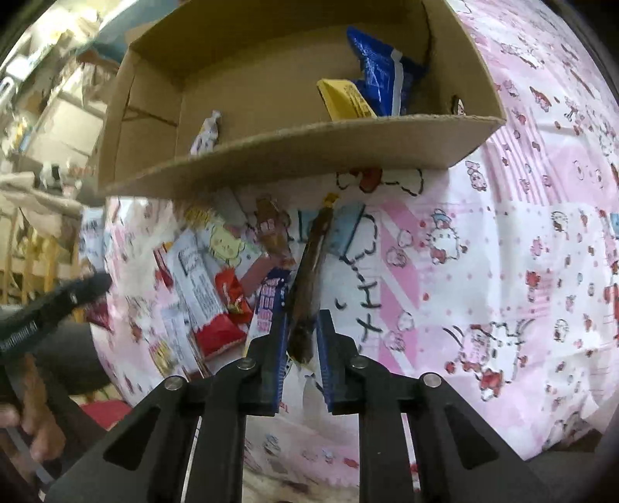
- 130 mm: is pixel column 389, row 120 farther than that from the camera?
= No.
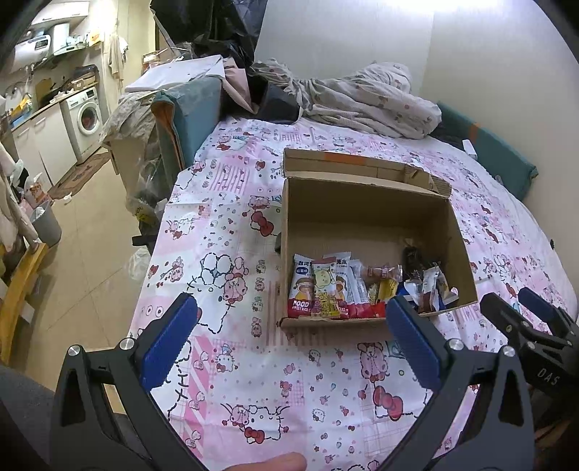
- 120 mm: is pixel column 341, row 315 farther than that from the camera?
= Yes.
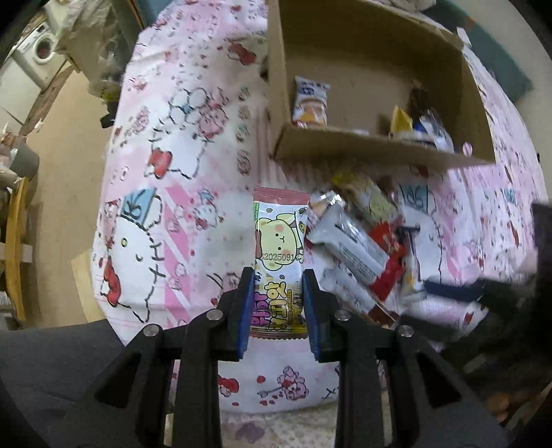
- 30 mm: is pixel column 210, row 322 farther than that from the camera?
= Yes.
